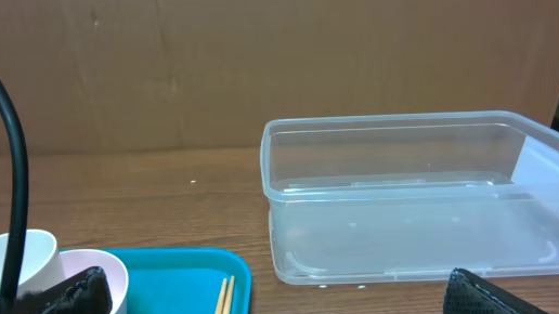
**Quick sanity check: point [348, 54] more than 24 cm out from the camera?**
Yes.

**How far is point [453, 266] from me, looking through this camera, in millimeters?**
333

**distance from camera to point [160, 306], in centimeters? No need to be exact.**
31

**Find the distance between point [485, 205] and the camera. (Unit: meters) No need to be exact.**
0.29

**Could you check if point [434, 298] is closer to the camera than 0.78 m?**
Yes.

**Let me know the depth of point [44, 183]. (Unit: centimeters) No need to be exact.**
54

